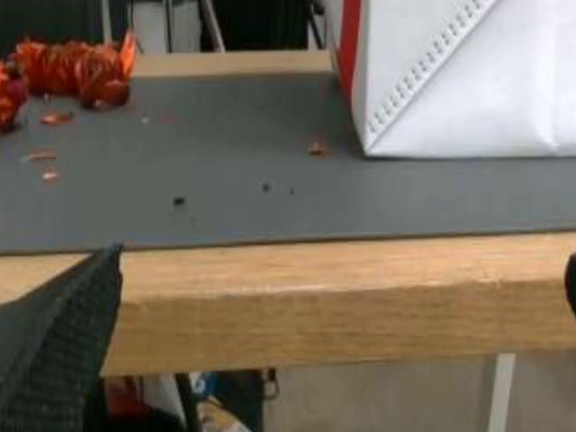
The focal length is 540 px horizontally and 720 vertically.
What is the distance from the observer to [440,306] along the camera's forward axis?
0.164 meters

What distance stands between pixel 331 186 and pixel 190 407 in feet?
3.326

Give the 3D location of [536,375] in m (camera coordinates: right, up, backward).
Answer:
(0.730, -0.350, -1.534)

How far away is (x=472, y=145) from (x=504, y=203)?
0.060m

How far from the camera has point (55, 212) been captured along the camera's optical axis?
0.227 m

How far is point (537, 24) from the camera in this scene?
0.866ft

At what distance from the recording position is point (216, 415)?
1264 millimetres

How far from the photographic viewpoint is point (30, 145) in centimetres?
32.6

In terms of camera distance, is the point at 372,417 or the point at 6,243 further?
the point at 372,417

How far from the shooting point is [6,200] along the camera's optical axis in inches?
9.47

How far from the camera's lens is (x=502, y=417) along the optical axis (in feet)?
2.898

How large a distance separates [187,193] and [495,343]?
14.0 centimetres

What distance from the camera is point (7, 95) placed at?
0.360 metres

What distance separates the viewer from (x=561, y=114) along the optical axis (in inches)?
10.52

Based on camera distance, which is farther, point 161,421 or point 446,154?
point 161,421

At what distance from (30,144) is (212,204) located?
0.546ft

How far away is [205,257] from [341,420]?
1.295 m

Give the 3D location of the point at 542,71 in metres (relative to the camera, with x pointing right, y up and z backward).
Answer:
(0.128, 0.055, -0.266)

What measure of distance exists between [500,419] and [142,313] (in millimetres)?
859

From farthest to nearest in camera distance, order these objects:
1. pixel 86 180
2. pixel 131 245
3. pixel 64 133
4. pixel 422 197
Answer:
1. pixel 64 133
2. pixel 86 180
3. pixel 422 197
4. pixel 131 245

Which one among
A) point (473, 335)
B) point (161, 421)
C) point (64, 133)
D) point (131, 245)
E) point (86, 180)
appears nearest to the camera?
point (473, 335)

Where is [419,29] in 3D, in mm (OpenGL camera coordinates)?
(65, 70, -265)

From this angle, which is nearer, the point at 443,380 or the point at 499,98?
the point at 499,98
